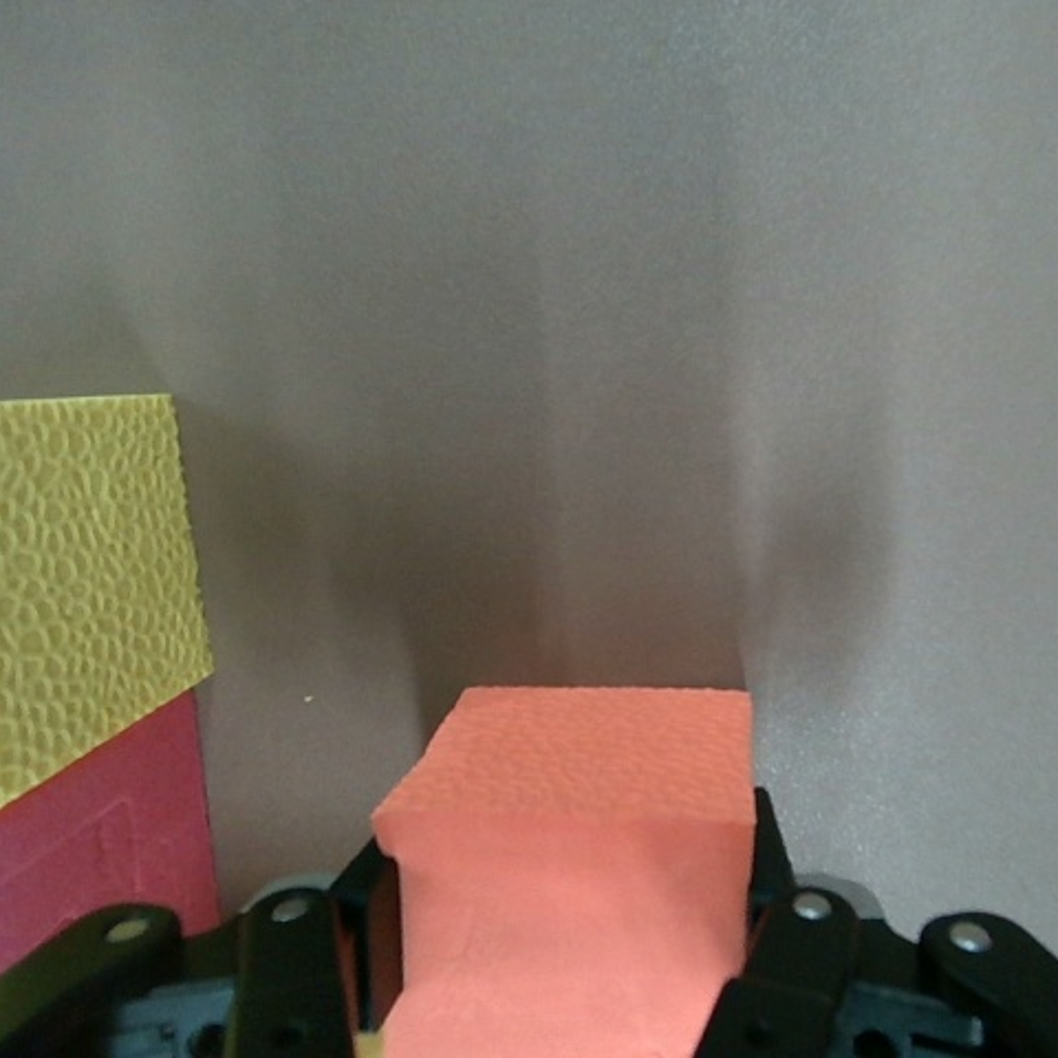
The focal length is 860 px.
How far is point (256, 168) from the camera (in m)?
0.16
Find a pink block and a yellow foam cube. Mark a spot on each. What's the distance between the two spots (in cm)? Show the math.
Pink block: pixel (567, 832), depth ≈ 12.5 cm
Yellow foam cube: pixel (67, 627), depth ≈ 14.1 cm
Offset across the image ≈ 9.0 cm
Depth offset = 14.1 - 12.5 = 1.6 cm
Distance = √(offset across the image² + depth offset²) = √(9.0² + 1.6²) = 9.1 cm
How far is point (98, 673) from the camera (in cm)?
14.8
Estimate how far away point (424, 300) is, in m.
0.16
